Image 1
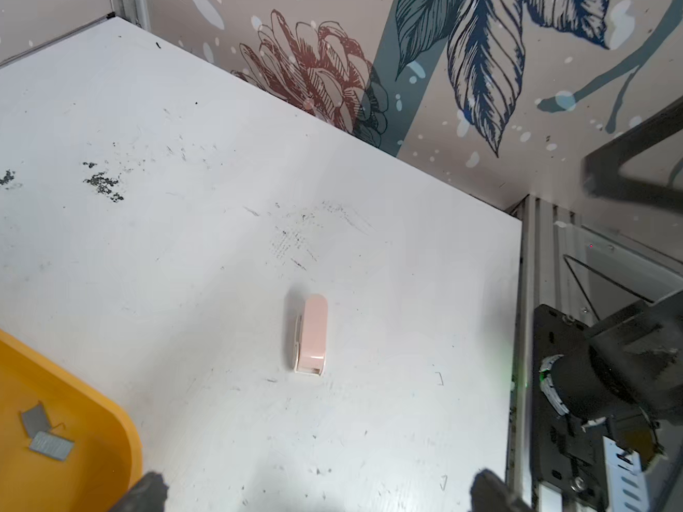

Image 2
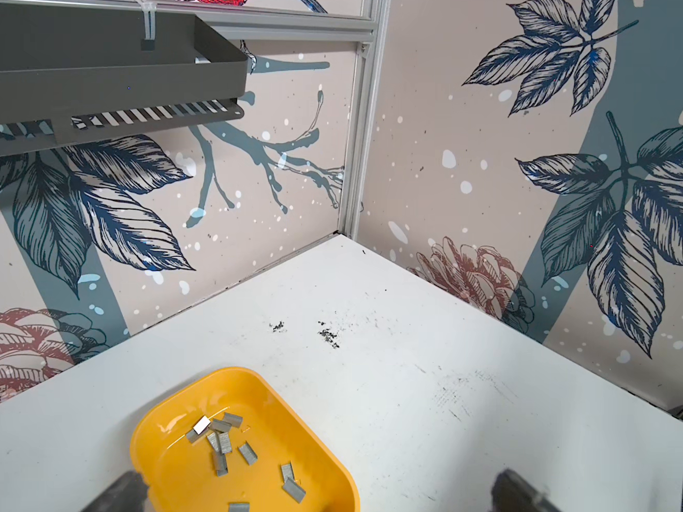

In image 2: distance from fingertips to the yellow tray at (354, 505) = 30 centimeters
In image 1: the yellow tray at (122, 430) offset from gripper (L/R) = 12 centimeters to the left
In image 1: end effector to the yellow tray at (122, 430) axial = 10 centimeters
